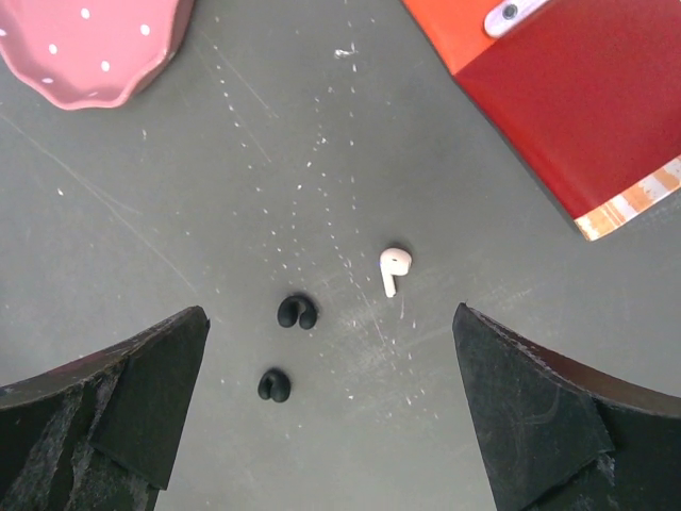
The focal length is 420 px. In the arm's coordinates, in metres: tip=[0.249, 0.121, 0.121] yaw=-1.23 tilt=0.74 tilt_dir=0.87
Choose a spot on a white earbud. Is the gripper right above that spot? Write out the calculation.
White earbud: pixel (396, 261)
Going straight down, the gripper lands at: (406, 253)
Offset right in the picture ≈ -0.004 m
Offset up in the picture ≈ -0.004 m
Picture right, in the arm's axes = (cos(yaw), sin(yaw)) = (cos(-1.23), sin(-1.23)) = (0.334, -0.942)
Picture up, in the arm's axes = (-sin(yaw), cos(yaw)) = (0.942, 0.334)
Move = offset right × picture right + offset up × picture up = -0.004 × (0.334, -0.942) + (-0.004) × (0.942, 0.334) = (-0.005, 0.002) m
New position = tip + move = (0.249, 0.121) + (-0.005, 0.002) = (0.244, 0.123) m
Length of the move = √((-0.005)² + 0.002²) = 0.005 m
Lined up (within 0.02 m)? 0.005 < 0.02, so yes
